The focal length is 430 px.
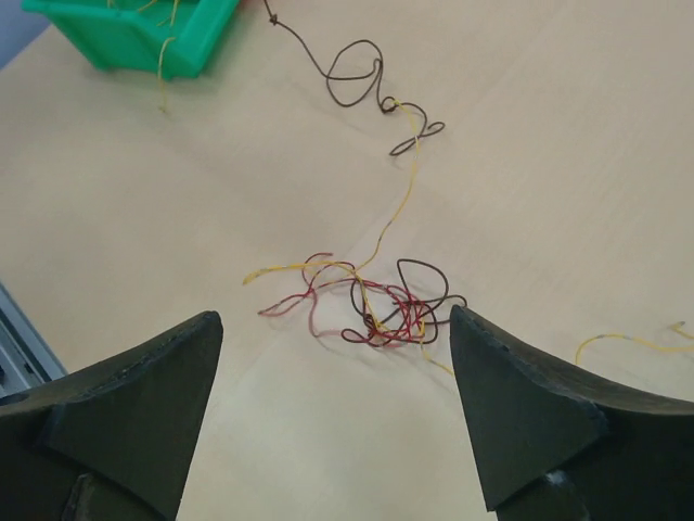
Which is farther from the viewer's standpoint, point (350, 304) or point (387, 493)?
point (350, 304)

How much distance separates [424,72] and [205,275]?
0.864 feet

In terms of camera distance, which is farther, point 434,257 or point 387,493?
point 434,257

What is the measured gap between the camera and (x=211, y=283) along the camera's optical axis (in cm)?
35.4

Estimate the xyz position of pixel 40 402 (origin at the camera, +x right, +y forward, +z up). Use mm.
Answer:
(-52, 71, -23)

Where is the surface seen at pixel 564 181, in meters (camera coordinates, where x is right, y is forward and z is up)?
(0.165, 0.326, 0.062)

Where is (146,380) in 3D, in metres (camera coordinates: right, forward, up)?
(-0.045, 0.095, -0.026)

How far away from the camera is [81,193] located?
0.415m

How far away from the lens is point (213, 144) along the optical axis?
40.4cm

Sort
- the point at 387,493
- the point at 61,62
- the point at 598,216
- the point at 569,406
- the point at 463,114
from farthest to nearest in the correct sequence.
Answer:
1. the point at 61,62
2. the point at 463,114
3. the point at 598,216
4. the point at 387,493
5. the point at 569,406

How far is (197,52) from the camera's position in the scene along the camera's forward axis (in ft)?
1.315

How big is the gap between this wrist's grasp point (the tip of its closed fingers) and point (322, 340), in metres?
0.176

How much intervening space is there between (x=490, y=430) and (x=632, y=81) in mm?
357

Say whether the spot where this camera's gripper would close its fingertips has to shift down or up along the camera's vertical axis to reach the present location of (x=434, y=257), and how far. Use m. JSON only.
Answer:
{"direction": "up", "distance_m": 0.024}

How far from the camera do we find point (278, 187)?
374 mm

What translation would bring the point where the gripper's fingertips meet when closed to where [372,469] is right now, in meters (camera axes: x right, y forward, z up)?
(0.021, 0.135, -0.118)

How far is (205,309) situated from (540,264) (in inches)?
10.25

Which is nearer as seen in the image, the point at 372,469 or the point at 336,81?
the point at 372,469

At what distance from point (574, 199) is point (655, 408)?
11.61 inches

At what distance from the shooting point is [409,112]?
37.4cm

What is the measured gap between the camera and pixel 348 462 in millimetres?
289

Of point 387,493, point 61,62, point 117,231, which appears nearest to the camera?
point 387,493

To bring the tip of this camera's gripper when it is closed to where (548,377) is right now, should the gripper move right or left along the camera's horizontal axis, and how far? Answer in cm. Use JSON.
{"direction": "right", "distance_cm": 4.5}

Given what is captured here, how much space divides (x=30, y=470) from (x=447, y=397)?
26.3 cm

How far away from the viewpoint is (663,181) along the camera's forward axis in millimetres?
311

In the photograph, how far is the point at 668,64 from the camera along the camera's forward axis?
0.341 metres

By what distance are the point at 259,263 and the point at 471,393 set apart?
25.5 centimetres
